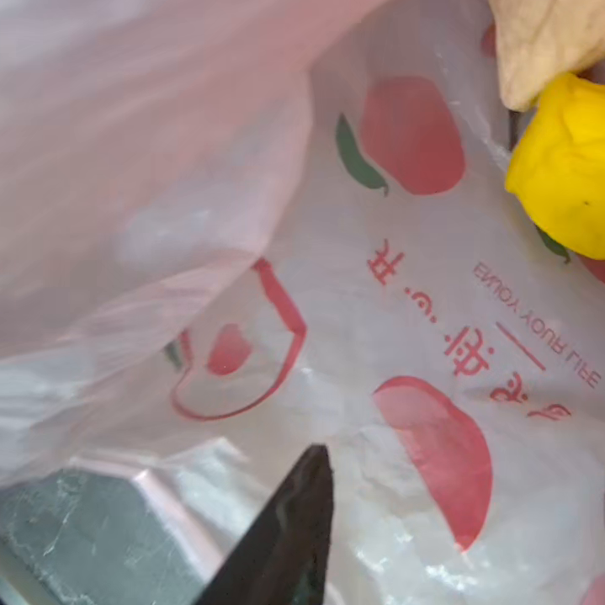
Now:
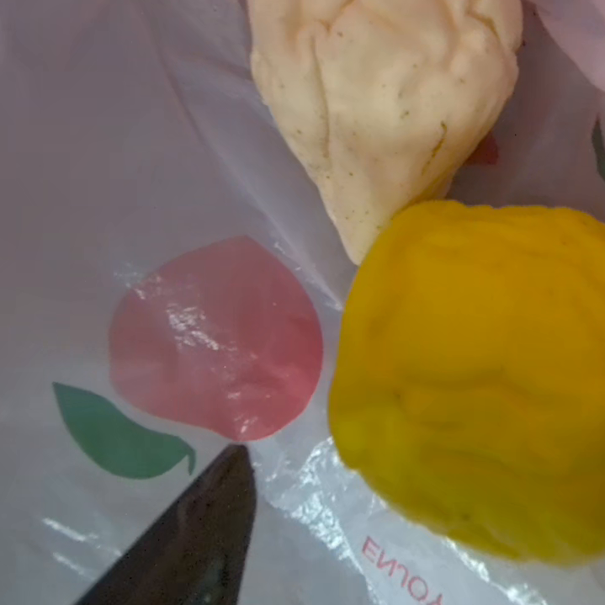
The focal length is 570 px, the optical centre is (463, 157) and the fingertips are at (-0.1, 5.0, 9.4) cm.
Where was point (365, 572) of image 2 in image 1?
[474, 281]
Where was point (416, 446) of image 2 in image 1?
[570, 165]
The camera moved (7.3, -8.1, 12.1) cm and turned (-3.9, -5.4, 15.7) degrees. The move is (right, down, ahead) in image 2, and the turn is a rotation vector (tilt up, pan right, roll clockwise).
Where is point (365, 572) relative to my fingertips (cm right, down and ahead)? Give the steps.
In image 1: (474, 281)
Lens distortion: small
With the camera's turn undone = (474, 281) rotated by (3.9, 5.4, -15.7) degrees = (555, 227)
Parallax in y = 227 - 572 = -345 px
Pixels from centre = 227 - 157 = 70 px
Depth = (focal length · move down - pixels from centre · move ahead) / parallax = (570 · (-8.1) - 70 · 12.1) / (-345) = (-4617 - 847) / (-345) = -5464 / (-345) = 15.8 cm
Right of the camera ≈ -2.7 cm
Down from the camera ≈ 10.8 cm
From the fingertips = (right, down, depth) - fingertips = (-2.7, 10.8, 15.8) - (-0.1, 5.0, 9.4) = (-2.6, 5.8, 6.4) cm
Would the fingertips close on that exact spot? no
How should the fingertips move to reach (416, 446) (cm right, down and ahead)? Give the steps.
In image 1: (570, 165)
Lens distortion: small
With the camera's turn undone = (570, 165) rotated by (3.9, 5.4, -15.7) degrees = (619, 89)
Parallax in y = 89 - 446 = -357 px
Pixels from centre = 89 - 157 = -68 px
Depth = (focal length · move down - pixels from centre · move ahead) / parallax = (570 · (-8.1) - (-68) · 12.1) / (-357) = (-4617 - (-822.8)) / (-357) = -3794.2 / (-357) = 10.6 cm
Right of the camera ≈ -0.9 cm
Down from the camera ≈ 5.0 cm
From the fingertips = (right, down, depth) - fingertips = (-0.9, 5.0, 10.6) - (-0.1, 5.0, 9.4) = (-0.8, 0.0, 1.2) cm
Would the fingertips close on that exact spot? maybe
